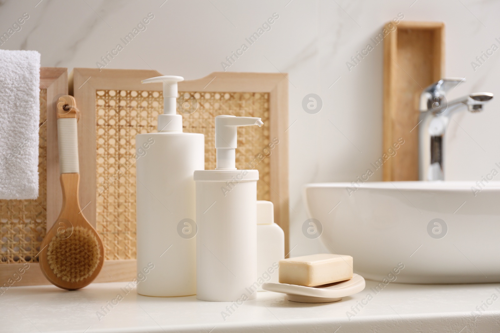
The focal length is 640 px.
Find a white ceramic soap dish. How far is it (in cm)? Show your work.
Location: (318, 291)
Opposite edges: (262, 288), (364, 288)
Size in the image = 364 - 262 = 102 px
Real size ~ 11.0 cm
Depth = focal length * real size / size in the image = 640 * 11.0 / 102 = 69.0 cm
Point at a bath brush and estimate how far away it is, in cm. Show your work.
Location: (71, 225)
Opposite edges: (67, 95), (73, 288)
Size in the image = sqrt((73 - 67)**2 + (288 - 95)**2) = 193 px
Real size ~ 23.6 cm
Depth = focal length * real size / size in the image = 640 * 23.6 / 193 = 78.3 cm
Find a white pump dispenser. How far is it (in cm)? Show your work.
Location: (167, 202)
Opposite edges: (165, 294), (168, 75)
Size in the image = sqrt((168 - 165)**2 + (294 - 75)**2) = 219 px
Real size ~ 24.9 cm
Depth = focal length * real size / size in the image = 640 * 24.9 / 219 = 72.8 cm
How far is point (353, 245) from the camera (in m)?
0.781
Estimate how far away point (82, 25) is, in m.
0.871
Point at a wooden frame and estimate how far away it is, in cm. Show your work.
Location: (216, 83)
Opposite edges: (78, 141), (287, 126)
Size in the image = sqrt((287 - 78)**2 + (141 - 126)**2) = 210 px
Real size ~ 27.9 cm
Depth = focal length * real size / size in the image = 640 * 27.9 / 210 = 85.0 cm
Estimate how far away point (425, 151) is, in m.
0.953
